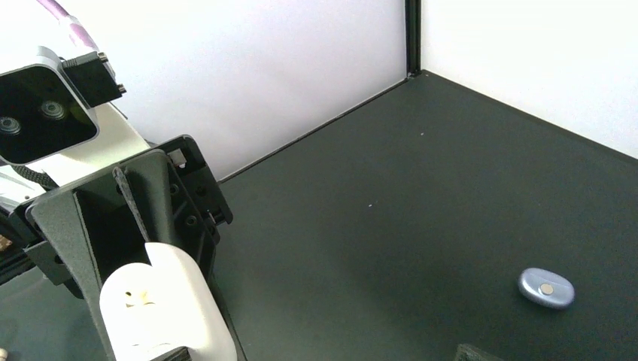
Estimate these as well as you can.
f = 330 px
[request] For this image, determine the depth of the spot at pixel <402, 26>. A rough figure will do.
[reply] 34 inches.
[request] The spot at pixel <316, 99> closer than the spot at pixel <405, 216>? (Y/N)
[reply] N.
[request] Is the spot at pixel <566, 341> set back farther from the camera than the spot at pixel <573, 141>? (Y/N)
[reply] N.
[request] What's the depth of the spot at pixel <98, 88> in this frame? A rough figure will do.
[reply] 6 inches.
